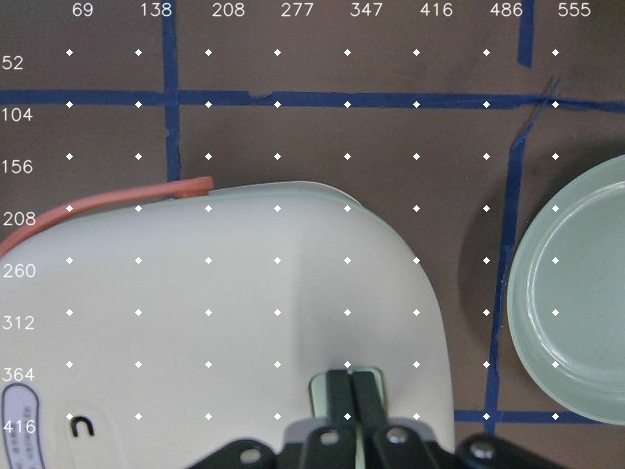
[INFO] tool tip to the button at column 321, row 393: 1.1cm
